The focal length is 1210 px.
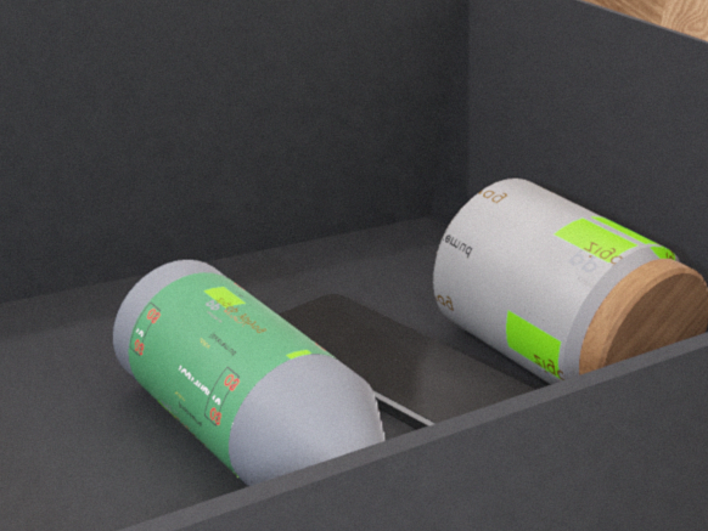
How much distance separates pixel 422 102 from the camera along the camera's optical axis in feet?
2.528

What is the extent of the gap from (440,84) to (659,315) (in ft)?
0.853

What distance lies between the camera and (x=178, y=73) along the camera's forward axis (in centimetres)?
65.0

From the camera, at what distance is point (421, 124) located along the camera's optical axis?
0.778 meters

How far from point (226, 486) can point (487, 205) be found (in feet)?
0.680

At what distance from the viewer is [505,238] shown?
1.988 ft

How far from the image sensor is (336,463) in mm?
243

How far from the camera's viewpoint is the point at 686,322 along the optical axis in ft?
1.937

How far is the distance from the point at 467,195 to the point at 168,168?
0.210 meters

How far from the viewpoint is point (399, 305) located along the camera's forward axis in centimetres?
68.9

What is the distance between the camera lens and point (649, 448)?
31.3 cm

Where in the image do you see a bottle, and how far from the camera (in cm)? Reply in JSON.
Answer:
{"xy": [241, 374], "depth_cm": 48.9}

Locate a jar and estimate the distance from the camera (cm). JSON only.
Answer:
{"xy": [561, 283], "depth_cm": 57.6}

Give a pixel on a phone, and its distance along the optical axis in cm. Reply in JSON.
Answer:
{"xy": [402, 362], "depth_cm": 61.2}

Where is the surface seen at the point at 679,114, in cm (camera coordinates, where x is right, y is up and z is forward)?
(17.2, 7.9, 64.4)

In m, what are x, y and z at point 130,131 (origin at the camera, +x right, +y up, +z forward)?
(-0.119, 0.071, 0.646)
